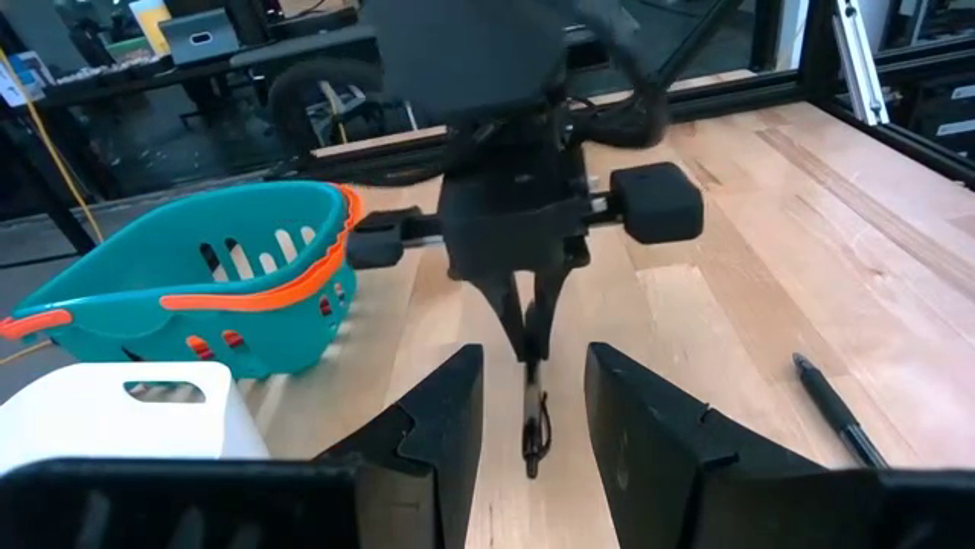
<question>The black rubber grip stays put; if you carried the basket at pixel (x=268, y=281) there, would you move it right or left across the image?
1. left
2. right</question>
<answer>2</answer>
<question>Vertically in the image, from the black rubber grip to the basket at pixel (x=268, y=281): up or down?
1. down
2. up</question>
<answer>2</answer>
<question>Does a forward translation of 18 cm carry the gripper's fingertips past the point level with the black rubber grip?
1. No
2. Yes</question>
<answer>2</answer>
